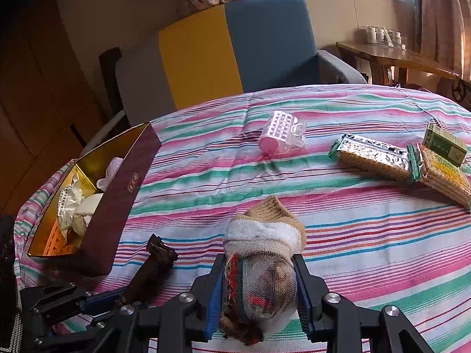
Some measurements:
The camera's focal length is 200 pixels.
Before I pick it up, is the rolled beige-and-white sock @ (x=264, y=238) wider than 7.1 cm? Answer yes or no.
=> No.
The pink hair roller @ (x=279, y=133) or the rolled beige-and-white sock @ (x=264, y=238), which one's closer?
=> The rolled beige-and-white sock.
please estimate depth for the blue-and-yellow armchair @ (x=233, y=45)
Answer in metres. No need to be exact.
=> 0.69 m.
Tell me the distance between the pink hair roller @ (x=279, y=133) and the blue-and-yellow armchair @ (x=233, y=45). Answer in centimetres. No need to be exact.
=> 80 cm.
